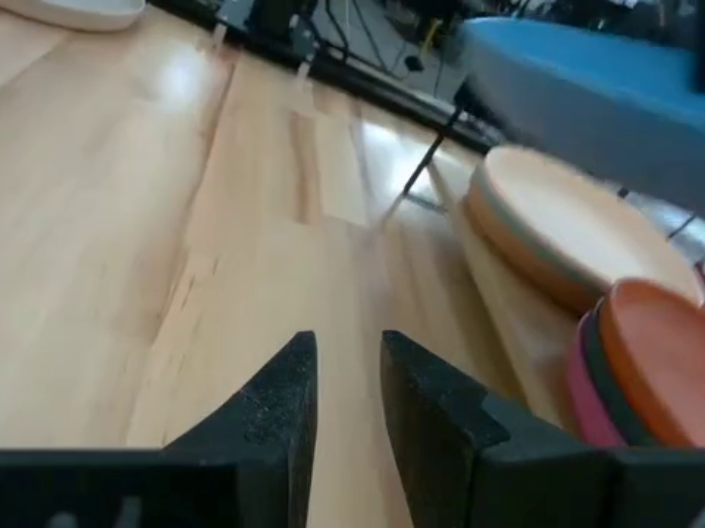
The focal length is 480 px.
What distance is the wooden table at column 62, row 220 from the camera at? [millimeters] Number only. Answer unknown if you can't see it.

230

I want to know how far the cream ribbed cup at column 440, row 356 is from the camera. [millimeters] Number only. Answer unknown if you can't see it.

unknown

